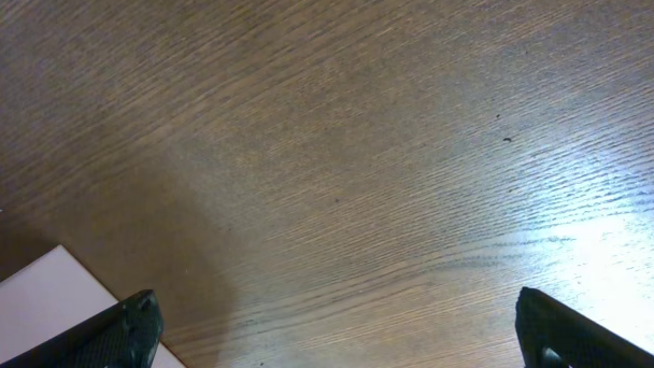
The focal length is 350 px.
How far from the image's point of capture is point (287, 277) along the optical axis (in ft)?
0.859

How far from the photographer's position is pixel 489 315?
255 millimetres

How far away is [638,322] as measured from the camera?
24.2 cm

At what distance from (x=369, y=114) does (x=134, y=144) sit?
0.155m

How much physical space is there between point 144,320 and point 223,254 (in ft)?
0.578

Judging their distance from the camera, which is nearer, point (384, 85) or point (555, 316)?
point (555, 316)

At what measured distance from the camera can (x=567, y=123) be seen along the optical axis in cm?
19.4

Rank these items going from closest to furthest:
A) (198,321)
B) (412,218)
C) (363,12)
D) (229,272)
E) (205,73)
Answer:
(363,12)
(205,73)
(412,218)
(229,272)
(198,321)

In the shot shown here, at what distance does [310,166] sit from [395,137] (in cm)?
5.6

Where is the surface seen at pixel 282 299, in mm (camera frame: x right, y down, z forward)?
(-35, 90, 272)

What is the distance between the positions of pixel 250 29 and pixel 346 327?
0.224 meters

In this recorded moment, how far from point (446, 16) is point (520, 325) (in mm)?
152

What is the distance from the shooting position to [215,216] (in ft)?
0.811

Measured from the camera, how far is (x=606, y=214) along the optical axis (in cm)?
21.3

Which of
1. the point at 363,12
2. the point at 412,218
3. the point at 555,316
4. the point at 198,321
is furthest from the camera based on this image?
the point at 198,321

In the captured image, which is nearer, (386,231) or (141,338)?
(141,338)

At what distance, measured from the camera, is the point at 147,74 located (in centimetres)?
21.0

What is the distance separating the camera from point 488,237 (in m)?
0.229

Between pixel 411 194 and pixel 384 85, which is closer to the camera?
pixel 384 85

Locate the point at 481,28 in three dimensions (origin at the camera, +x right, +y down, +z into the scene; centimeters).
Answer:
(8.1, -8.1, 18.0)

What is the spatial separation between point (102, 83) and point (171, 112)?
0.150 feet

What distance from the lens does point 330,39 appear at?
0.624 feet

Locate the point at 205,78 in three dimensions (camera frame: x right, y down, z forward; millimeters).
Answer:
(-72, -63, 207)
